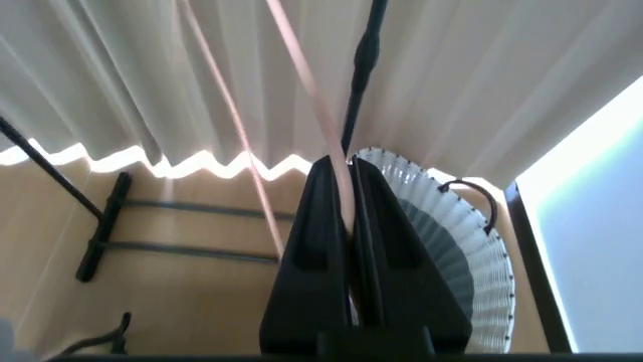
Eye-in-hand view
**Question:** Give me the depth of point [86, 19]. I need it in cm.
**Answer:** Depth: 71.0 cm.

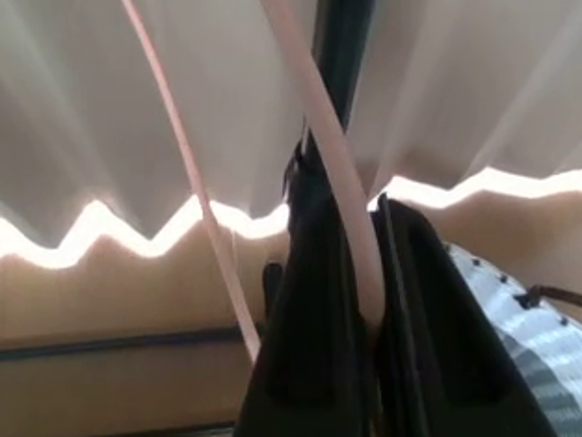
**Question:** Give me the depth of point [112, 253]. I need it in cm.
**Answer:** Depth: 106.0 cm.

